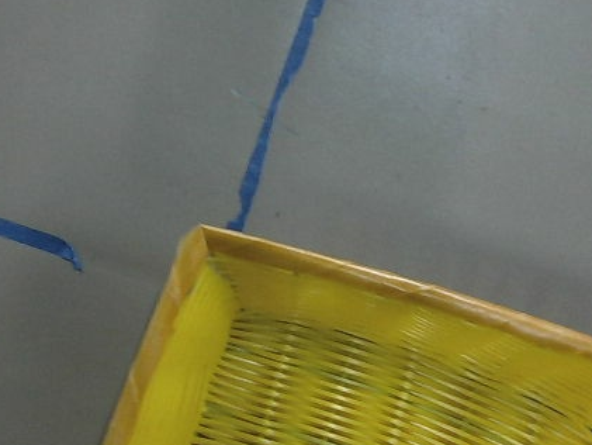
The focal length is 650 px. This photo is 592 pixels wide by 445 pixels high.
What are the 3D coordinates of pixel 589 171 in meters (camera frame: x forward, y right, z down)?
(0.391, 0.174, -0.031)

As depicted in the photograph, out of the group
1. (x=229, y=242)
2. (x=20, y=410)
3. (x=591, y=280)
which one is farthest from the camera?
(x=591, y=280)

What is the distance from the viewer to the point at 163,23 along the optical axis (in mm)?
386

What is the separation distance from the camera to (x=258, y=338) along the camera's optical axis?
1.186 ft

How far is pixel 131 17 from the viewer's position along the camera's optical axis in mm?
385

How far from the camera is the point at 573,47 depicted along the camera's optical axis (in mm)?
397

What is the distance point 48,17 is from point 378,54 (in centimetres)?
19.9

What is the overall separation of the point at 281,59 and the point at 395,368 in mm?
191

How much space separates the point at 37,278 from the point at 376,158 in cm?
20.8

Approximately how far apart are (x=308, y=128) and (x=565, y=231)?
163 millimetres

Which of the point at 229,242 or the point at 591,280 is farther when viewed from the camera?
the point at 591,280

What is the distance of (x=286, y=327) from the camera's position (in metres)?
0.362

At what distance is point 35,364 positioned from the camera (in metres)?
0.364

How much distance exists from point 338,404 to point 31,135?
0.234 meters

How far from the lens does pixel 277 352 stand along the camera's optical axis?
0.362 metres

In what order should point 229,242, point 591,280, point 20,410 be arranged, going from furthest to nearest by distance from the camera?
point 591,280 > point 20,410 > point 229,242

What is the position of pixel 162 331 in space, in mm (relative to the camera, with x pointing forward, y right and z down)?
(306, -63, 52)

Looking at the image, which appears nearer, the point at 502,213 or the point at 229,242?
the point at 229,242

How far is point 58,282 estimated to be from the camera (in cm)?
36.9

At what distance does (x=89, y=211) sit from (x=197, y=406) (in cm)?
12.7

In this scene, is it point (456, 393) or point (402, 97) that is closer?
point (456, 393)

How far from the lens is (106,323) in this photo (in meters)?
0.368

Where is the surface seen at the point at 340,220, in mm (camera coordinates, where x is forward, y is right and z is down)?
(381, 26, -1)
